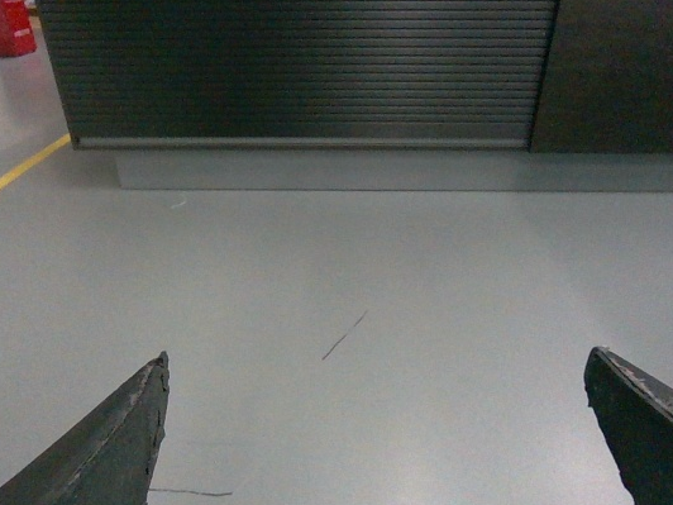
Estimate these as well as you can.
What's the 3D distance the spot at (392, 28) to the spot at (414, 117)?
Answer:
About 0.23 metres, straight-line.
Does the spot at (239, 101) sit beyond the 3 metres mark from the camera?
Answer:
Nope
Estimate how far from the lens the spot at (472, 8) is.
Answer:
Close to 1.26 metres.
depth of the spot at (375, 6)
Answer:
Looks like 1.26 metres.
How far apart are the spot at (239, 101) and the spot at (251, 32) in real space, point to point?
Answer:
Straight line: 0.18 metres.
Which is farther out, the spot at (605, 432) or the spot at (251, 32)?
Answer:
The spot at (251, 32), by depth.
